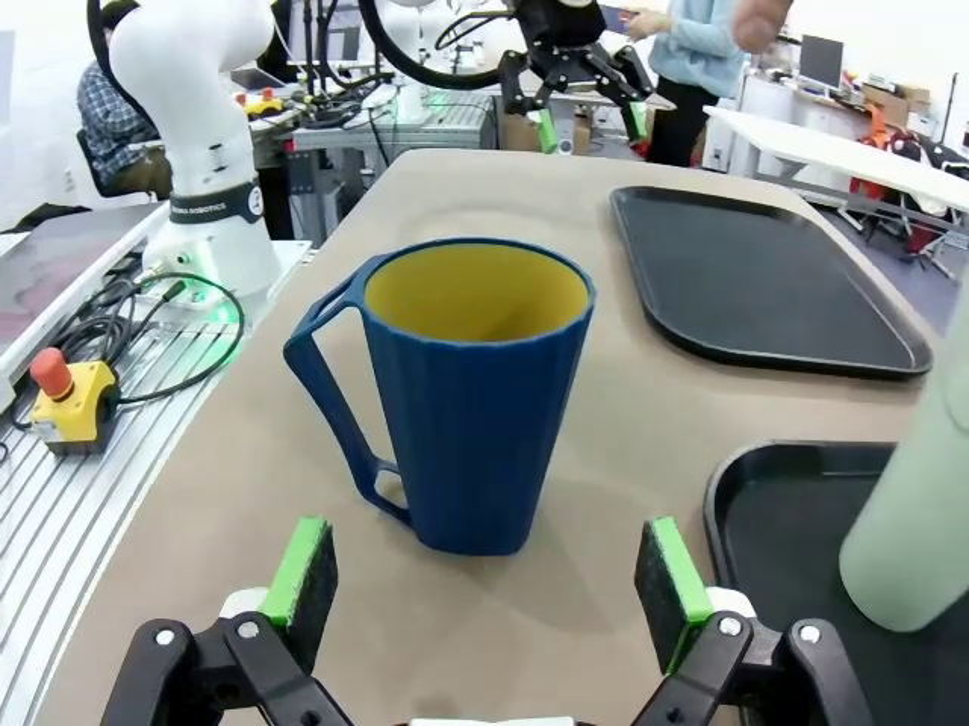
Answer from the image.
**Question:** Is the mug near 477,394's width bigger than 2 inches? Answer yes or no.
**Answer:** Yes

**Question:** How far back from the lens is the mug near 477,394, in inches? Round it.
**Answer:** 6

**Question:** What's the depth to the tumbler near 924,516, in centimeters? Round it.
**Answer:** 15

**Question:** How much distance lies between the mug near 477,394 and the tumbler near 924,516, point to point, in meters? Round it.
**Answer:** 0.18

